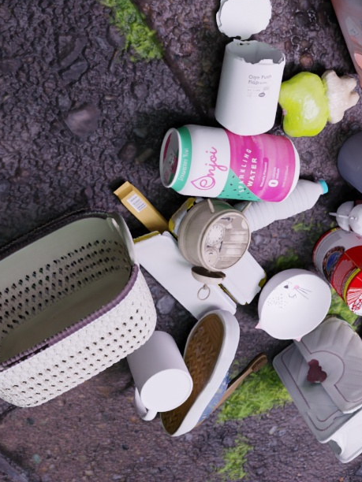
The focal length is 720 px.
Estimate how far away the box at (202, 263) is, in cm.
100.1
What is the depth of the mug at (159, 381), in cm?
103.5
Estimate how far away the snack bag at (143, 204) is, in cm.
94.5
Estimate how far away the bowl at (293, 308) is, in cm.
109.2
